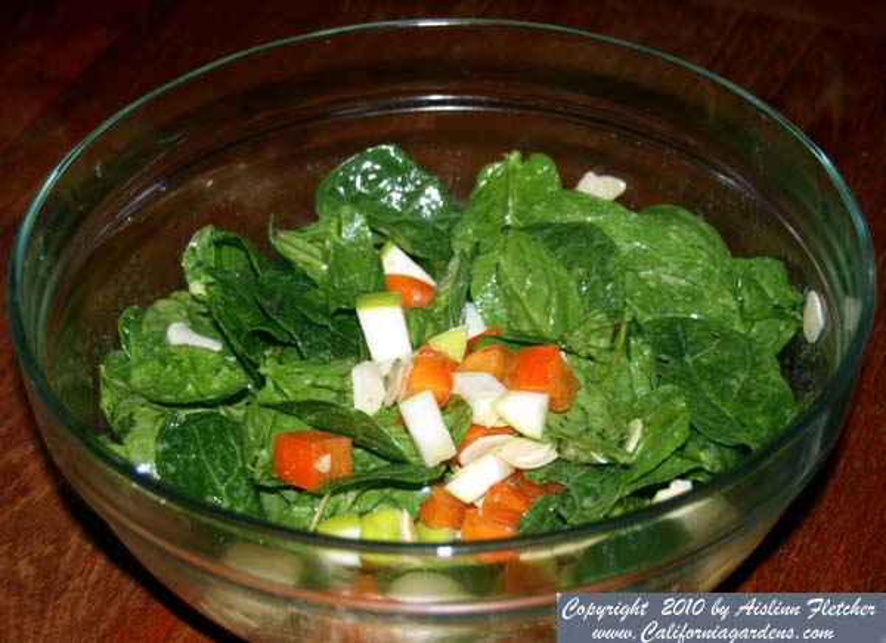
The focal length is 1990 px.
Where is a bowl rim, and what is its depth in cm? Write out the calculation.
Location: (490, 544)
Endpoints: (12, 331), (869, 320)
Apparent size = √((869 - 12)² + (331 - 320)²) = 857 px
Actual size ≈ 20.6 cm
Distance from the camera = focal length × actual size / apparent size = 1990 × 20.6 / 857 = 47.8 cm
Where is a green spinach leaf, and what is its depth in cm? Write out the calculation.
Location: (722, 380)
Endpoints: (653, 321), (778, 429)
Apparent size = √((778 - 653)² + (429 - 321)²) = 165 px
Actual size ≈ 4.5 cm
Distance from the camera = focal length × actual size / apparent size = 1990 × 4.5 / 165 = 54.3 cm
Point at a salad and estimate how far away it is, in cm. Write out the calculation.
Location: (455, 358)
Endpoints: (101, 382), (798, 328)
Apparent size = √((798 - 101)² + (382 - 328)²) = 699 px
Actual size ≈ 19.5 cm
Distance from the camera = focal length × actual size / apparent size = 1990 × 19.5 / 699 = 55.5 cm
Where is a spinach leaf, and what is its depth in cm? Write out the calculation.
Location: (657, 254)
Endpoints: (548, 195), (743, 322)
Apparent size = √((743 - 548)² + (322 - 195)²) = 233 px
Actual size ≈ 6.8 cm
Distance from the camera = focal length × actual size / apparent size = 1990 × 6.8 / 233 = 58.1 cm
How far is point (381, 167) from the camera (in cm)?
61.1
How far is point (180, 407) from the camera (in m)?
0.56
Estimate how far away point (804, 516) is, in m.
0.58
